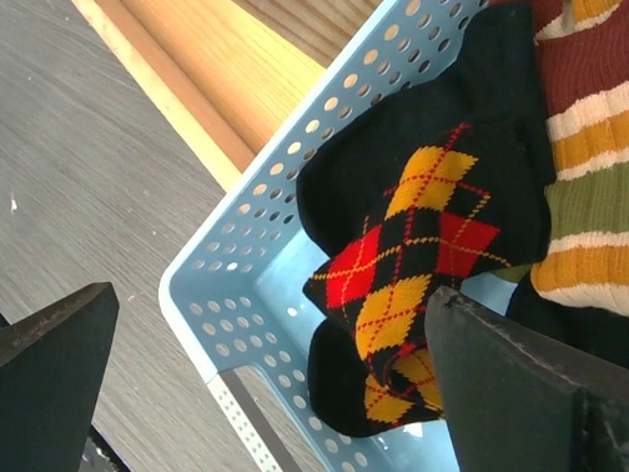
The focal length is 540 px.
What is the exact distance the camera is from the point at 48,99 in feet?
1.64

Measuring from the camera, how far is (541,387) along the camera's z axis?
89mm

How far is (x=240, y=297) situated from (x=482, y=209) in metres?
0.16

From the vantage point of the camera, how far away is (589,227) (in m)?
0.23

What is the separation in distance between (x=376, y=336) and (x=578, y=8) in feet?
0.59

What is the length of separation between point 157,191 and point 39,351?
33.7cm

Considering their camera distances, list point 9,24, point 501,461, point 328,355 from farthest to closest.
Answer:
point 9,24 > point 328,355 > point 501,461

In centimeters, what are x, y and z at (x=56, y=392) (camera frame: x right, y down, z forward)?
(-5.3, 3.2, 10.8)

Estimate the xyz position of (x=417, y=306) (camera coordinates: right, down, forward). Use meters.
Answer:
(0.047, 0.032, 0.251)

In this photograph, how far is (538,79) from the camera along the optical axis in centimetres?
25.2

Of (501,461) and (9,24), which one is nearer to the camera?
(501,461)

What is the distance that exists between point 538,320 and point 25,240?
455mm

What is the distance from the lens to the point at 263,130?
37.2 cm

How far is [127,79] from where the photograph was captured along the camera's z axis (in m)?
0.45

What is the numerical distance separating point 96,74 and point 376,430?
37.7 centimetres

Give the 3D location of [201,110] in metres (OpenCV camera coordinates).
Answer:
(-0.078, -0.086, 0.366)

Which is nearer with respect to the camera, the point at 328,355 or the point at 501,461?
the point at 501,461

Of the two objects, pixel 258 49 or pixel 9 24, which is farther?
pixel 9 24

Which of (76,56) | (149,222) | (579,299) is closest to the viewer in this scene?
(579,299)

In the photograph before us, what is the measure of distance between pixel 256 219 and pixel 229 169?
0.04 metres

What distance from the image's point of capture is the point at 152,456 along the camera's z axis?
1.349 ft

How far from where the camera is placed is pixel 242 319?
33.2 centimetres

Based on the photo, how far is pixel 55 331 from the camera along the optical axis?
10.7cm
